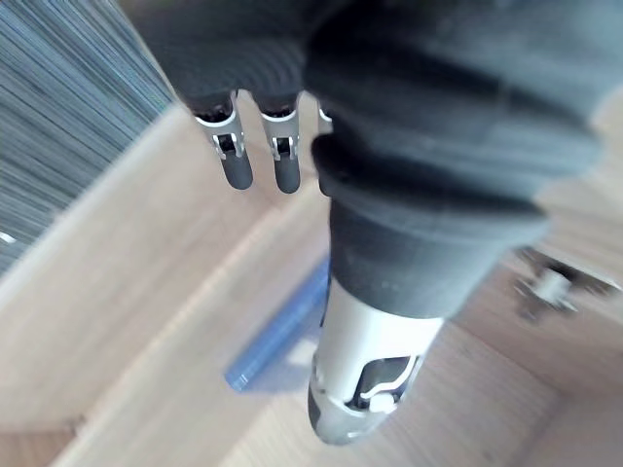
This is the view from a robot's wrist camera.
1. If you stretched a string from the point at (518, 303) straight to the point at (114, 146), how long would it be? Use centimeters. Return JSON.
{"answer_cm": 71.6}
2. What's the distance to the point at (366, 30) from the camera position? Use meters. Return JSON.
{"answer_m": 0.063}
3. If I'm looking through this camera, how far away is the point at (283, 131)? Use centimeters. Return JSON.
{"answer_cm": 16.7}
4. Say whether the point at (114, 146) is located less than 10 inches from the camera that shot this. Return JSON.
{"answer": false}
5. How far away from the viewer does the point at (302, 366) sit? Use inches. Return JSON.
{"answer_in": 19.1}
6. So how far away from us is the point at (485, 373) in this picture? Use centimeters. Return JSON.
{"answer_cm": 48.1}
